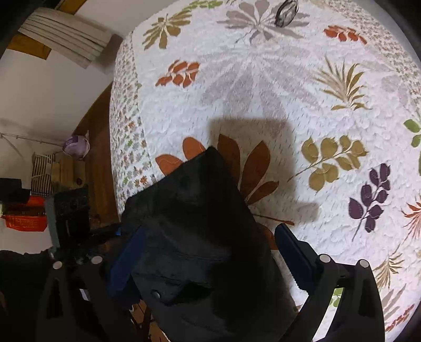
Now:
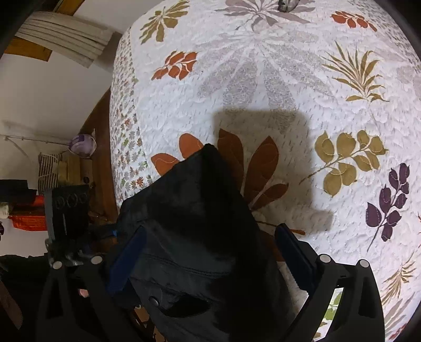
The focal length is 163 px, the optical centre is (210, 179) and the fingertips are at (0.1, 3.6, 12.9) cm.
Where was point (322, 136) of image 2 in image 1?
[307, 141]
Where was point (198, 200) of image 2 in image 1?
[202, 197]
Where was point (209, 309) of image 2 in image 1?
[210, 295]
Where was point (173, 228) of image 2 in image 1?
[179, 221]
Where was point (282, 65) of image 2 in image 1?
[275, 78]
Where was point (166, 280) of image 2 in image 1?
[171, 270]
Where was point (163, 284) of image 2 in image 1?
[167, 276]
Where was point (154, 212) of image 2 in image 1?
[160, 207]
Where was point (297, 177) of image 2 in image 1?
[286, 175]
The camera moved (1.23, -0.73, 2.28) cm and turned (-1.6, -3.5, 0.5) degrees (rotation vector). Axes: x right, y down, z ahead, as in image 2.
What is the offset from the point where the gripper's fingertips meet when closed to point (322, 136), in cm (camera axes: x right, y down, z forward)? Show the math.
In image 1: (307, 141)
Lens distortion: too large to triangulate
Depth by eye ≈ 12.1 cm
Right of the camera ≈ 10.4 cm
Down from the camera ≈ -3.9 cm
From the fingertips = (right, down, depth) - fingertips = (10.4, -3.9, 12.1) - (0.1, 3.6, 12.9) = (10.3, -7.5, -0.8) cm
Between the fingers? no
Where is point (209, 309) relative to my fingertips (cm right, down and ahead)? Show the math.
In image 1: (210, 295)
Lens distortion: too large to triangulate
Depth by eye ≈ 11.9 cm
Right of the camera ≈ 0.0 cm
Down from the camera ≈ 12.5 cm
From the fingertips = (right, down, depth) - fingertips = (0.0, 12.5, 11.9) - (0.1, 3.6, 12.9) = (-0.1, 8.9, -1.0) cm
Between the fingers? no
